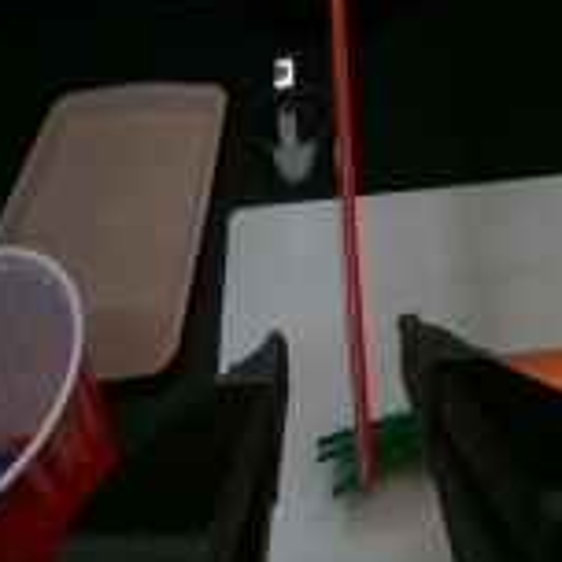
Query: Depth of point (x=534, y=290) from the viewer in mm? Digits only.
Result: 328
Query: How far is point (x=57, y=157) beyond point (x=293, y=123) as seen from the camera in mm? Digits only.
Result: 60
Query: Find the depth of point (x=86, y=256). Report lengths in mm. Digits only.
Result: 384
Query: I want to know how far point (x=146, y=349) is from the camera. Report lengths in mm. Digits only.
Result: 340
Query: How far off is point (x=146, y=349) from point (x=293, y=123) in mm? Digits only.
Result: 142
